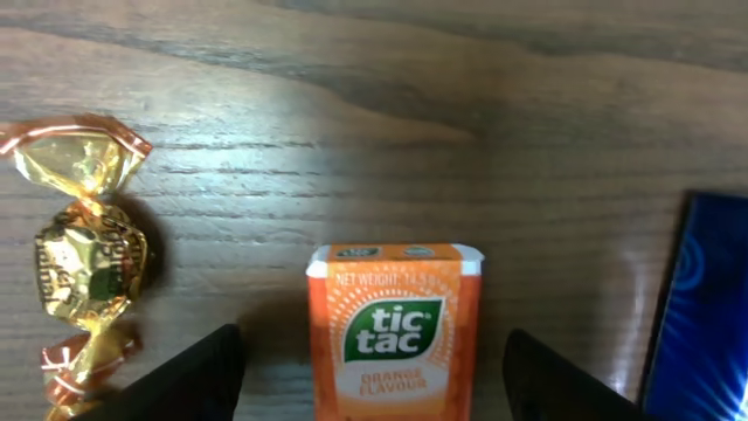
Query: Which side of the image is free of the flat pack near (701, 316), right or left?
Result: Left
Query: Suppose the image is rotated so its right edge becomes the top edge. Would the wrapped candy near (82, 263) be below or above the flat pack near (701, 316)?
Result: Below
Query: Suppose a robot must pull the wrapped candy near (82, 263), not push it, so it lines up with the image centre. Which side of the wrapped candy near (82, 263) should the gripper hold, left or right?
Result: Right
